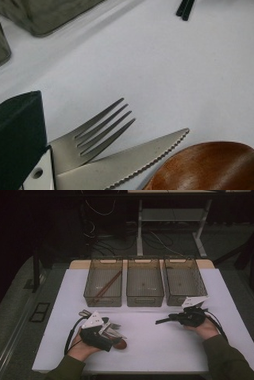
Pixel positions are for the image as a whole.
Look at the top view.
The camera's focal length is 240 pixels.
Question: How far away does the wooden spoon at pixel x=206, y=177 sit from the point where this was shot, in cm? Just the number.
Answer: 13.3

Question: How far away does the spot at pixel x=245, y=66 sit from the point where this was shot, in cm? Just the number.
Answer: 20.6

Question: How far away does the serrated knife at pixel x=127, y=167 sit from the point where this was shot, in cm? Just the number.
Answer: 14.2

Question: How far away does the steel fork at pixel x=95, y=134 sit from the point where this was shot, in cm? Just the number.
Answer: 15.5

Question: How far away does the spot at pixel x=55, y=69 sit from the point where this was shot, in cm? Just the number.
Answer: 18.7

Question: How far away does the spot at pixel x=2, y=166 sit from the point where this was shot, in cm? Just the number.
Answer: 6.9

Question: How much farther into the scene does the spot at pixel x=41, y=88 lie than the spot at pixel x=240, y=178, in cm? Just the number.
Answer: 4.8

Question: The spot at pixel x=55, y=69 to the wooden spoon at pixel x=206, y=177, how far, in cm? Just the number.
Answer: 13.1

